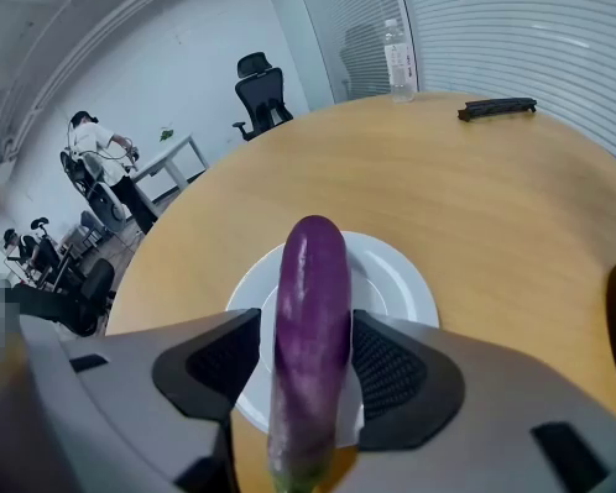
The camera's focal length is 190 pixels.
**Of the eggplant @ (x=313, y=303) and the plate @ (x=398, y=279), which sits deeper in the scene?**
The plate

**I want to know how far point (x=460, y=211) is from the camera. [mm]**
149 millimetres

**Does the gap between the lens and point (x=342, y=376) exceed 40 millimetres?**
Yes

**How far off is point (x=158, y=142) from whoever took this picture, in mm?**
2214 millimetres

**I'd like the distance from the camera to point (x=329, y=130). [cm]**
38.8 centimetres

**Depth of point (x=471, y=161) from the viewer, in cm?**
18.3 centimetres

